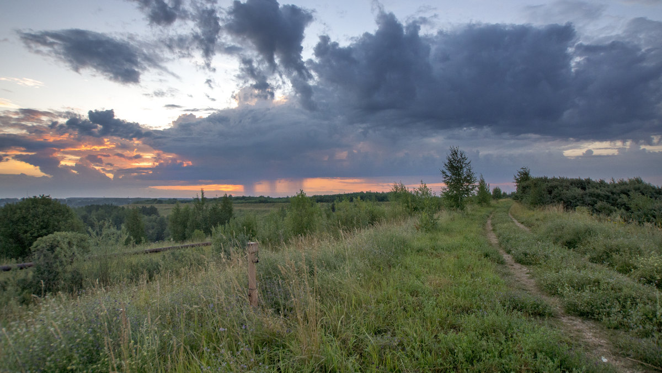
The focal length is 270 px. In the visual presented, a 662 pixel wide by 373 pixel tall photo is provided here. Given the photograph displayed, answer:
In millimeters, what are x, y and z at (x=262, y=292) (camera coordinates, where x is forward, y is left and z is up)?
(5363, 1357, -2115)

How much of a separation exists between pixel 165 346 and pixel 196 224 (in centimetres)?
5027

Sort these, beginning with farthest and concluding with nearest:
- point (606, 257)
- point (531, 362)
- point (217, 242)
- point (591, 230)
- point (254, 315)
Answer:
point (217, 242) > point (591, 230) > point (606, 257) > point (254, 315) > point (531, 362)

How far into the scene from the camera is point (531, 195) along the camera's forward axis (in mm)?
29312

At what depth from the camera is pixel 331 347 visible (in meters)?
3.50

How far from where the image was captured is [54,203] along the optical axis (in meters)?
19.0

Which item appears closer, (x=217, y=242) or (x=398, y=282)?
(x=398, y=282)

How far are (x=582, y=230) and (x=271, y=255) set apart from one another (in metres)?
11.0

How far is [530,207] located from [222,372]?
34.0m

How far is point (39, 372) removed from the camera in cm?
268

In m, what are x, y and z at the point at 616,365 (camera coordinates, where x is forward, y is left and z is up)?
(3.17, -3.36, -2.11)

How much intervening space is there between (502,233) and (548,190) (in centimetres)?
2035

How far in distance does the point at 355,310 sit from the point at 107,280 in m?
10.4

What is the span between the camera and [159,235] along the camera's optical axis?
58.4 m

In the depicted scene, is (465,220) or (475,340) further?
(465,220)

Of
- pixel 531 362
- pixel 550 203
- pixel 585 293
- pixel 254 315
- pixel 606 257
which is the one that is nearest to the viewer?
pixel 531 362

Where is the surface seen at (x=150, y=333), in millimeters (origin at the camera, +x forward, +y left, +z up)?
(3215, 2156, -1755)

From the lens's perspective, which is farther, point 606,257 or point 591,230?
point 591,230

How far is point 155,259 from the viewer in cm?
1320

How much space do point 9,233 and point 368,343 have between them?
969 inches

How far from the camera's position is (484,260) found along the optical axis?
761cm

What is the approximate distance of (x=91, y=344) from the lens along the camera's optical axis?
3.08m

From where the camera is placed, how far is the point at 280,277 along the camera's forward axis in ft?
19.9
